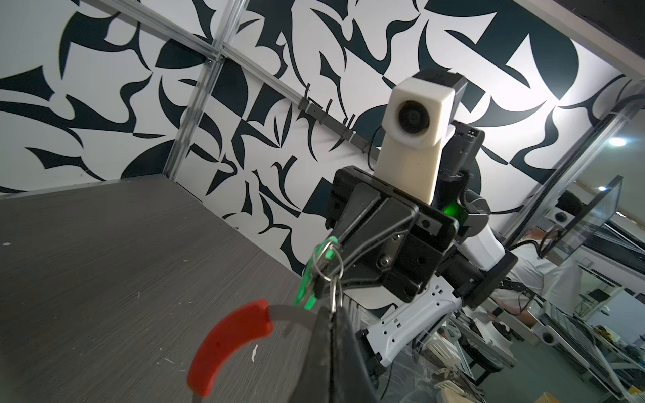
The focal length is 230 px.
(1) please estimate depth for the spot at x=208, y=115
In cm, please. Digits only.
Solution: 76.4
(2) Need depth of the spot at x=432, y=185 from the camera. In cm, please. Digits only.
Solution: 16.6
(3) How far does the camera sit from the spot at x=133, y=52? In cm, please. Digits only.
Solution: 52.5
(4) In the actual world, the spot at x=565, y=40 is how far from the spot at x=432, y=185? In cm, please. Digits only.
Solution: 73.3
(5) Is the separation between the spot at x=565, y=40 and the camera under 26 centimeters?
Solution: nope
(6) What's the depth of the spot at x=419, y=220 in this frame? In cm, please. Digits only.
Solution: 17.1
